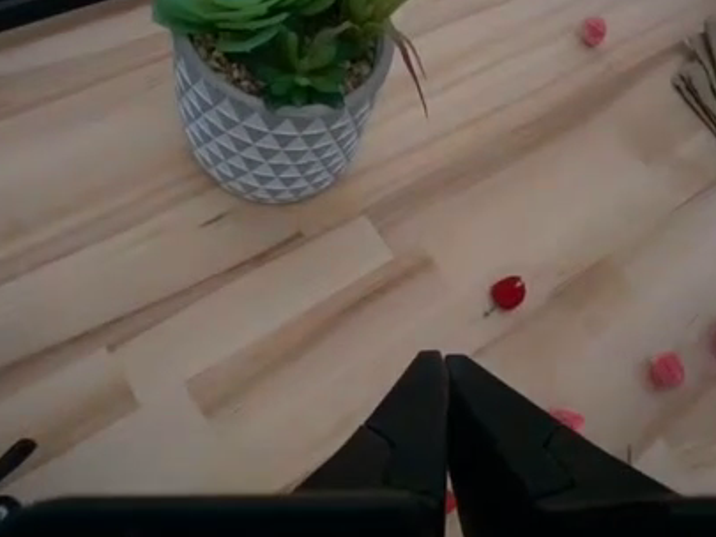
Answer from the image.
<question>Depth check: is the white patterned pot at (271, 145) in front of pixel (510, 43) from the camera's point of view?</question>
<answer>Yep</answer>
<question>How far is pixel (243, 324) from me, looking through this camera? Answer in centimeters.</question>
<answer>About 40.0 centimeters.</answer>
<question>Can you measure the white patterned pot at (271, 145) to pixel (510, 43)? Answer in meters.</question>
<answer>Estimated: 0.308 meters.</answer>
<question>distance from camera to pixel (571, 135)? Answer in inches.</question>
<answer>I'd say 20.5 inches.</answer>
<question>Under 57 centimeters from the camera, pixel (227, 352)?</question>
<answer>Yep</answer>
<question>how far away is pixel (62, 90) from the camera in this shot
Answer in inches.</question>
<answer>16.9 inches.</answer>
